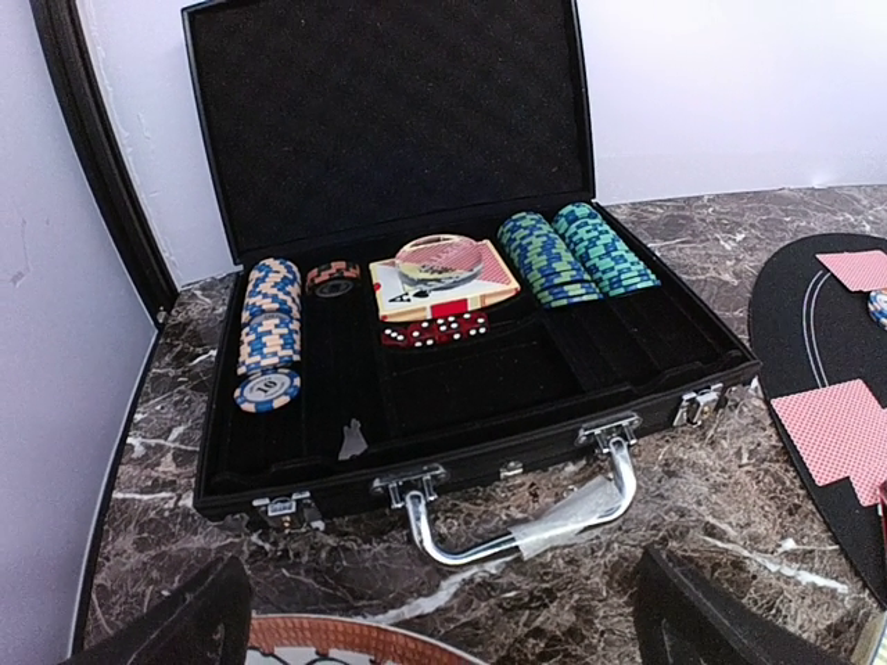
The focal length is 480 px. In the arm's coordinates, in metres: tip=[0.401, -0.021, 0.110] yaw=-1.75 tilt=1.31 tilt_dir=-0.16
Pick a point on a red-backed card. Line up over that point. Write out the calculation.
Red-backed card: at (836, 423)
Spot straight below the gripper: (457, 649)
Error right in the picture ≈ 0.228 m
Error up in the picture ≈ 0.091 m
Picture right, in the arm's axes = (cos(yaw), sin(yaw)) = (cos(-1.75), sin(-1.75)) = (-0.178, -0.984)
Picture up, in the arm's axes = (-sin(yaw), cos(yaw)) = (0.984, -0.178)
Move = error right * picture right + error up * picture up = 0.228 * (-0.178, -0.984) + 0.091 * (0.984, -0.178) = (0.049, -0.241) m
Goal = tip + move = (0.401, -0.021) + (0.049, -0.241) = (0.450, -0.262) m
Length of the move = sqrt(0.049^2 + (-0.241)^2) = 0.246 m
Already lined up (within 0.02 m)? 0.246 >= 0.02, so no
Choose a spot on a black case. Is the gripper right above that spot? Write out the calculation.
Black case: at (370, 125)
Spot straight below the gripper: (457, 649)
Error right in the picture ≈ -0.047 m
Error up in the picture ≈ 0.312 m
Picture right, in the arm's axes = (cos(yaw), sin(yaw)) = (cos(-1.75), sin(-1.75)) = (-0.178, -0.984)
Picture up, in the arm's axes = (-sin(yaw), cos(yaw)) = (0.984, -0.178)
Move = error right * picture right + error up * picture up = -0.047 * (-0.178, -0.984) + 0.312 * (0.984, -0.178) = (0.315, -0.009) m
Goal = tip + move = (0.401, -0.021) + (0.315, -0.009) = (0.716, -0.030) m
Length of the move = sqrt(0.315^2 + (-0.009)^2) = 0.315 m
Lined up (within 0.02 m)? 0.315 >= 0.02, so no
